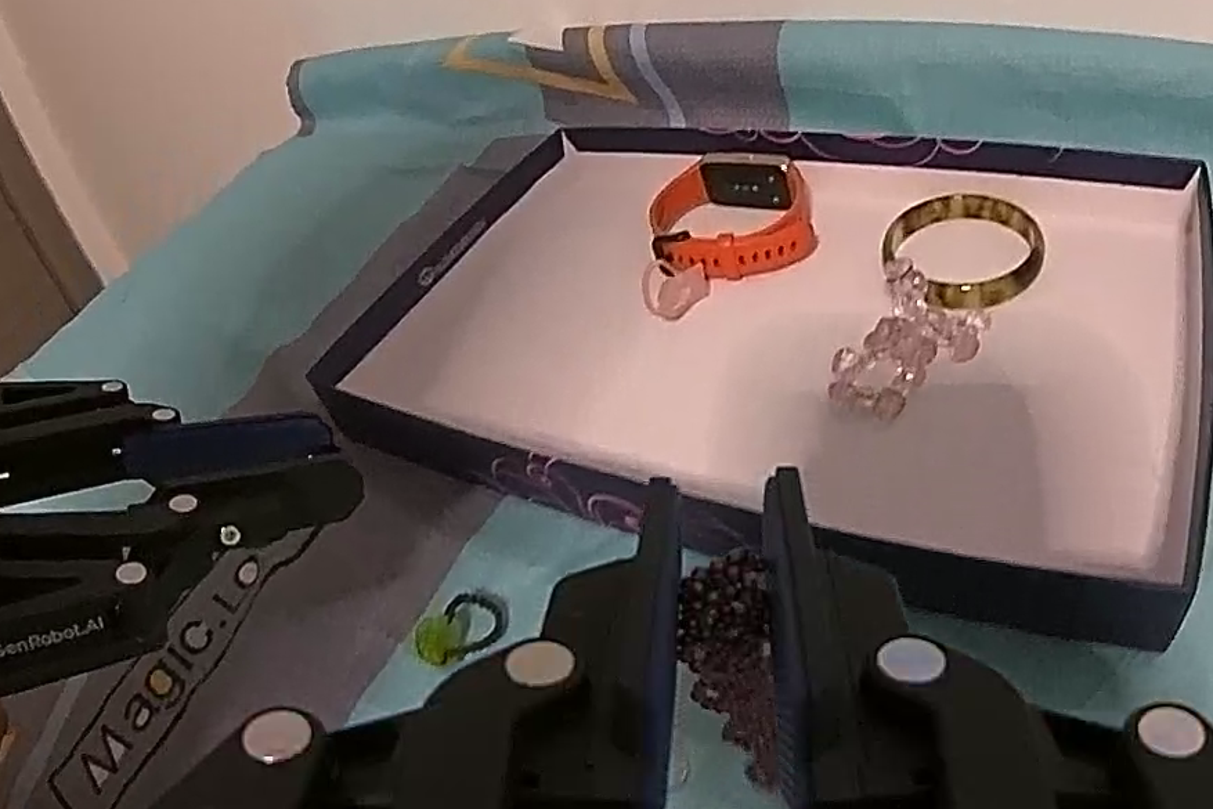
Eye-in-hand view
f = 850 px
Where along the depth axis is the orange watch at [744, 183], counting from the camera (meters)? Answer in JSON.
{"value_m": 0.364}

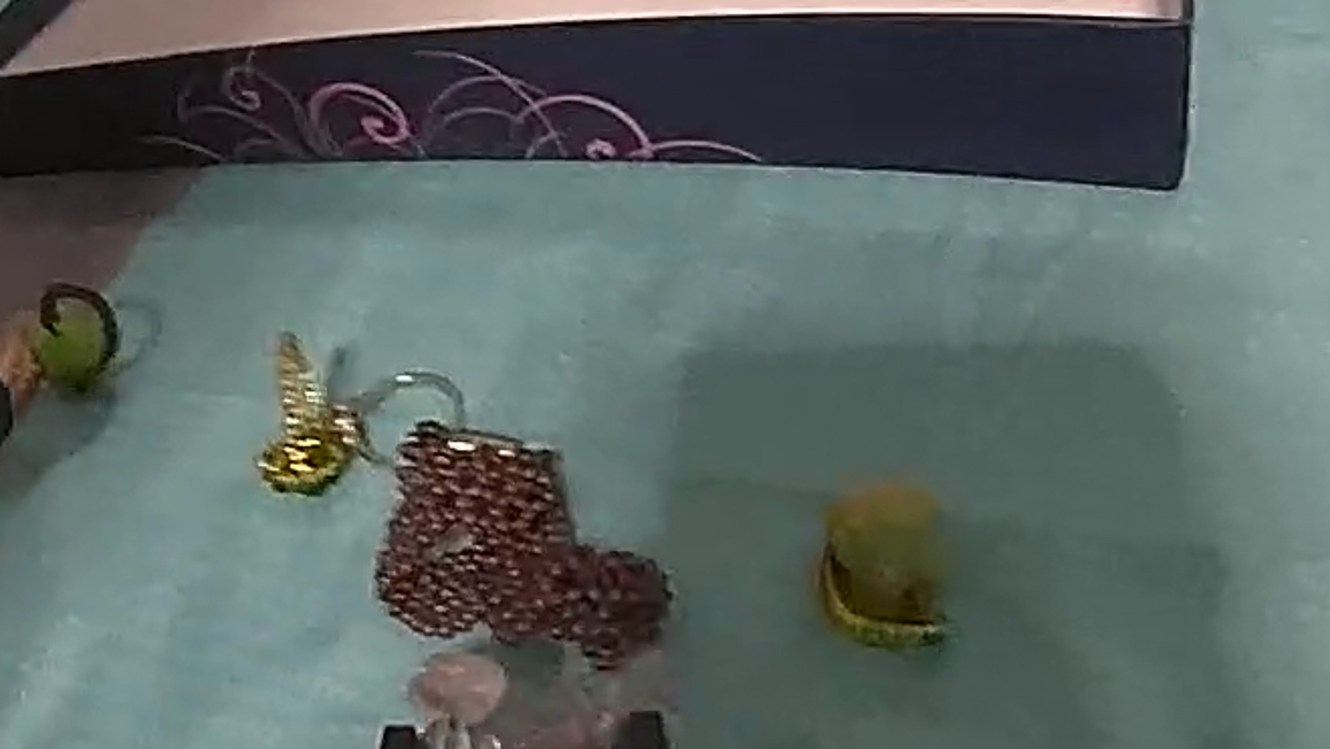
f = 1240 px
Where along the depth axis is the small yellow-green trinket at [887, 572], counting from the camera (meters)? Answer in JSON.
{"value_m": 0.145}

